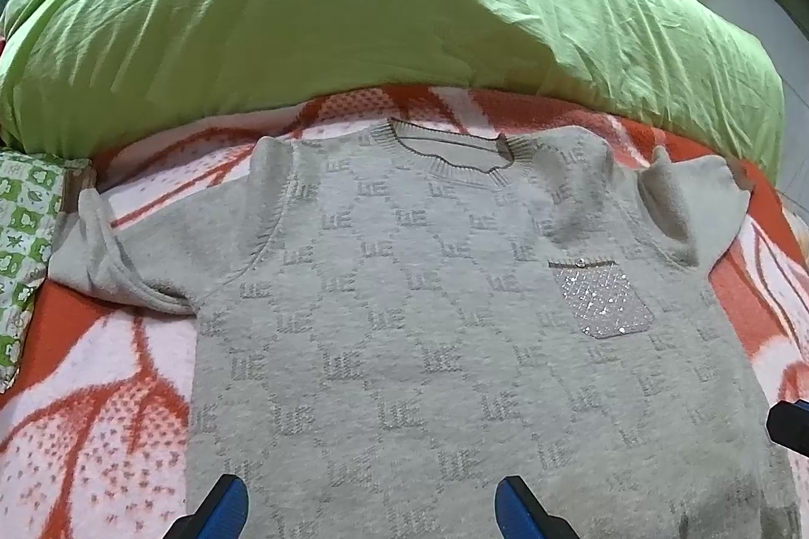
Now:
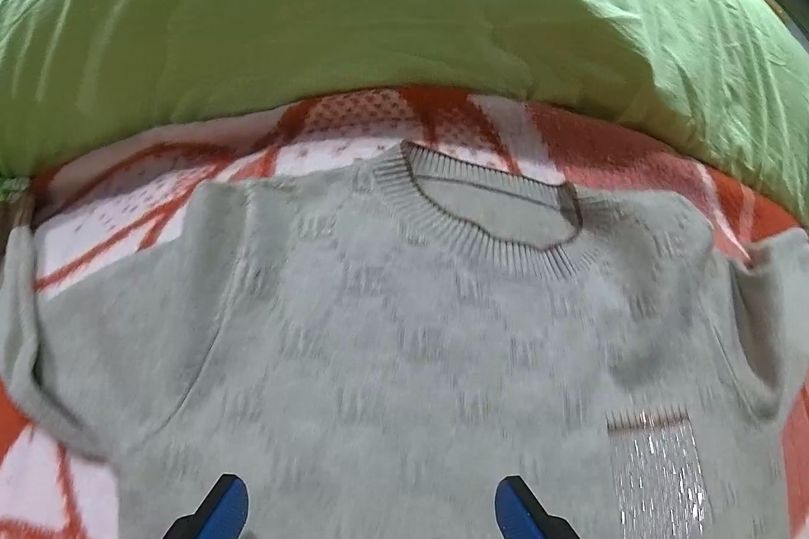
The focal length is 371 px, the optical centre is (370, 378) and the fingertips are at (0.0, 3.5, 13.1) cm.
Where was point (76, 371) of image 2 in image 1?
[158, 262]
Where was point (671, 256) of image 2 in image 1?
[575, 162]
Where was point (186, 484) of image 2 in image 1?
[259, 300]
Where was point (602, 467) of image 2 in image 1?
[549, 284]
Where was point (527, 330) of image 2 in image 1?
[480, 211]
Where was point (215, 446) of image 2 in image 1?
[280, 278]
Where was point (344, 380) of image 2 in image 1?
[365, 238]
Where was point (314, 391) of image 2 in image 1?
[347, 244]
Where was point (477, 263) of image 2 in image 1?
[442, 177]
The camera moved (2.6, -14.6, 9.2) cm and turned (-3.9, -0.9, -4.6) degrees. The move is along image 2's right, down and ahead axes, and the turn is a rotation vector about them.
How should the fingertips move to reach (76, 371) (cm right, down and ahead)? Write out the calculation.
Same point in image 1: (158, 262)
Lens distortion: too large to triangulate
Depth by eye ≈ 21.2 cm
Right of the camera ≈ -22.0 cm
Down from the camera ≈ -0.5 cm
Offset = (right, down, depth) − fingertips = (-22.0, -0.5, 21.2) − (0.0, 3.5, 13.1) = (-22.0, -4.0, 8.1) cm
If I closed now, would that point be between the fingertips? no
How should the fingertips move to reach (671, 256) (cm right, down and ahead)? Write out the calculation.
Same point in image 1: (575, 162)
Lens distortion: too large to triangulate
Depth by eye ≈ 19.9 cm
Right of the camera ≈ 22.7 cm
Down from the camera ≈ -9.2 cm
Offset = (right, down, depth) − fingertips = (22.7, -9.2, 19.9) − (0.0, 3.5, 13.1) = (22.7, -12.7, 6.8) cm
If I closed now, would that point be between the fingertips? no
